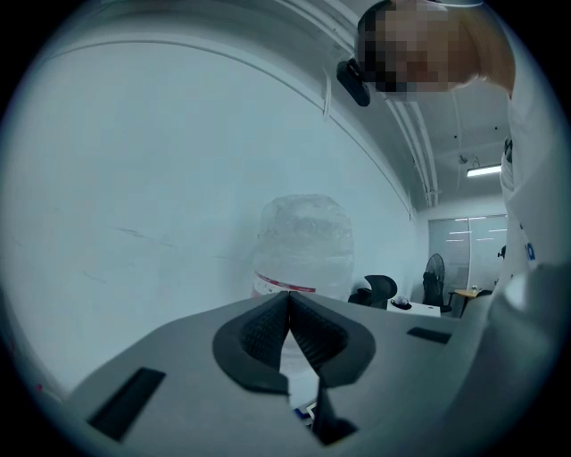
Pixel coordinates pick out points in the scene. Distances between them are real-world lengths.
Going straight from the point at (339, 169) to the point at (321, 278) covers 67.3 centimetres.
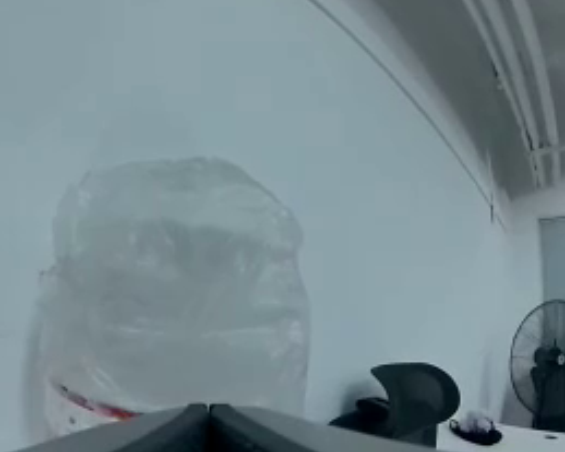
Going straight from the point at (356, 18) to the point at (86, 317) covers 124.5 centimetres.
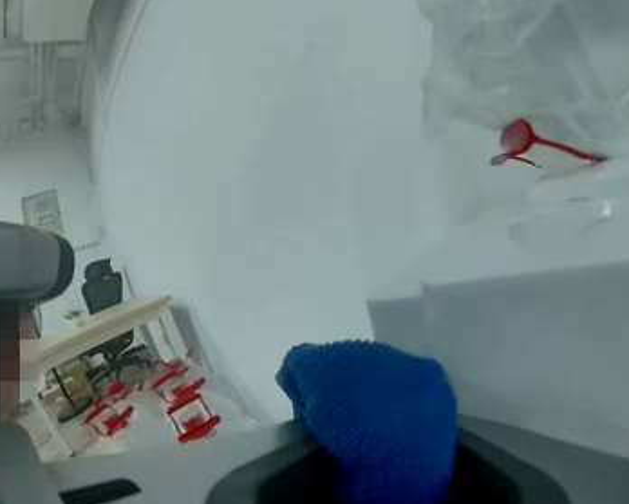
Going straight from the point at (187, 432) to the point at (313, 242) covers 54.5 centimetres.
